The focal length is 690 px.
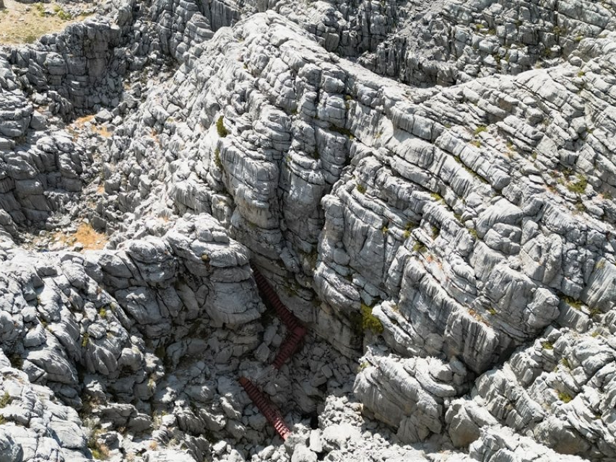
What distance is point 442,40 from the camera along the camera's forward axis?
4180 centimetres

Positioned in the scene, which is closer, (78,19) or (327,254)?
(327,254)

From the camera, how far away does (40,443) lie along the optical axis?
85.7 ft

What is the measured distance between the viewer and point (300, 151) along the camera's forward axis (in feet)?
119

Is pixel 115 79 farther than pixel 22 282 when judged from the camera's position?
Yes

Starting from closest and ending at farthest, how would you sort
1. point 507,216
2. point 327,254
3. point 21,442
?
1. point 21,442
2. point 507,216
3. point 327,254

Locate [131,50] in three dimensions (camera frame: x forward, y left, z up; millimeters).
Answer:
(50957, 13170, 13467)

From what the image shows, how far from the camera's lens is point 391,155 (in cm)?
3419

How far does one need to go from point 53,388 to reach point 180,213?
12880 mm

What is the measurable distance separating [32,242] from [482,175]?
2739 centimetres

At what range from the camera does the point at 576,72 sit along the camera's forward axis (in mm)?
32567

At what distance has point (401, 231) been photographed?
111ft

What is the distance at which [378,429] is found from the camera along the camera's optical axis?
35447 mm

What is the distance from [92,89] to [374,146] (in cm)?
2566

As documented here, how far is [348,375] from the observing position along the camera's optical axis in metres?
38.1

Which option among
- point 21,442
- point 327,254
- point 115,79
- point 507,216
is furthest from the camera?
point 115,79

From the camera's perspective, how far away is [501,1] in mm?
40193

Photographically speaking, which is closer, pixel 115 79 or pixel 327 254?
pixel 327 254

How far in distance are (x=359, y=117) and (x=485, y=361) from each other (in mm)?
13315

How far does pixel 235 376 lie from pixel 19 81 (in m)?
25.7

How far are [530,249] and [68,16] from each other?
4113 cm

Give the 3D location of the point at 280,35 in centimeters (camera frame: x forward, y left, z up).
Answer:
(3807, 152, 1077)

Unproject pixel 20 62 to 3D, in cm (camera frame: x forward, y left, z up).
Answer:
(4734, 2005, 1177)
